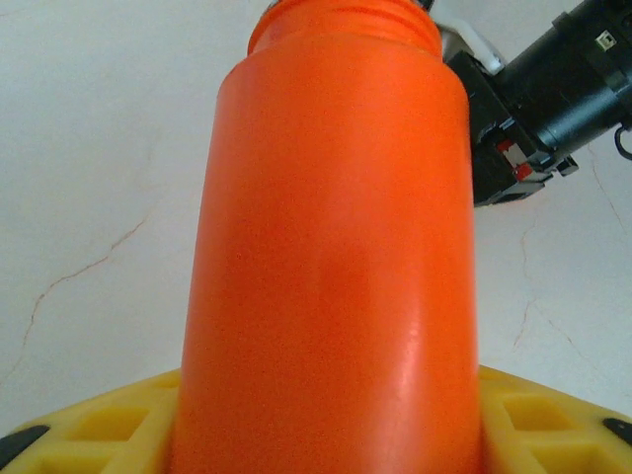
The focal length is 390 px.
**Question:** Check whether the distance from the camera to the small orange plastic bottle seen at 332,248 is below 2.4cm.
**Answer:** Nope

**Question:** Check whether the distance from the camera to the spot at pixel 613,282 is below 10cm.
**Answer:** Nope

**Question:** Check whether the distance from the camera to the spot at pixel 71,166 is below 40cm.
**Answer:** Yep

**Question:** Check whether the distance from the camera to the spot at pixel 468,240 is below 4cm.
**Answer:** Nope

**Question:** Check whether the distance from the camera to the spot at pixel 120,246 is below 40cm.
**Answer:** Yep

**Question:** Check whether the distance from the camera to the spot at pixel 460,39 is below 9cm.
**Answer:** Nope

